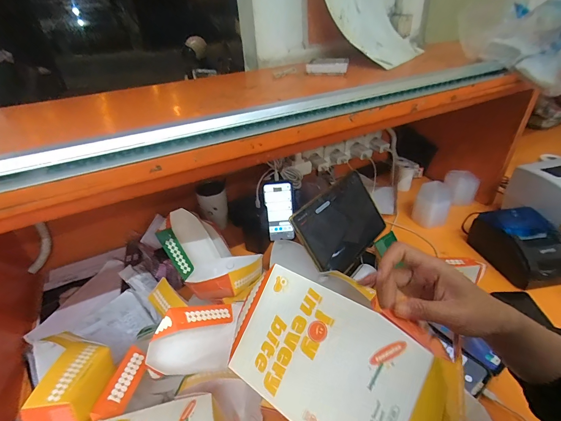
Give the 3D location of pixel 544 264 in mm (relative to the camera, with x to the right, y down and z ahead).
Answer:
(552, 114, 641)

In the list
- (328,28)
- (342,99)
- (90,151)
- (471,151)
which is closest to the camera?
(90,151)

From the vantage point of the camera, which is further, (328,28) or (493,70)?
(328,28)

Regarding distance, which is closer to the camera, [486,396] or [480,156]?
[486,396]

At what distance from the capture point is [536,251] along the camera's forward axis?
644mm

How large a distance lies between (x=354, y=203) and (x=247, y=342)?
51.7 cm

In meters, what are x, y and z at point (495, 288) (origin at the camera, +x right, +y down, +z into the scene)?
(0.456, 0.166, 0.651)

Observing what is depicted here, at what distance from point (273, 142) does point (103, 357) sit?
0.38 m

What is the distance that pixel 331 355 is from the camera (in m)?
0.25

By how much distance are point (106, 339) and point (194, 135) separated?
471mm

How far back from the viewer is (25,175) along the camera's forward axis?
0.32 meters

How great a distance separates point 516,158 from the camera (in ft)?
4.16

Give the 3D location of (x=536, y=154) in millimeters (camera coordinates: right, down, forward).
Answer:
(1045, -227, 1252)

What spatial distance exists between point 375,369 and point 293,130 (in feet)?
1.03

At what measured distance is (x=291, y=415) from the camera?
24.6cm

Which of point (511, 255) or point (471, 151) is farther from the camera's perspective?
point (471, 151)

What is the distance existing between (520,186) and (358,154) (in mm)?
456

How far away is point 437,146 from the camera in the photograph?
1.04 meters

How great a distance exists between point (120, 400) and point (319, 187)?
0.74 meters

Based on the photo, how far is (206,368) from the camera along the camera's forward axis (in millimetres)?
493

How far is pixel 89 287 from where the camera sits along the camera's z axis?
2.416ft

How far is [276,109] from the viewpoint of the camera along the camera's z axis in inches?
16.91

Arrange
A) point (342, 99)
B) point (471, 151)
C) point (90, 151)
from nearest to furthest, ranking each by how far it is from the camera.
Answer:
point (90, 151)
point (342, 99)
point (471, 151)
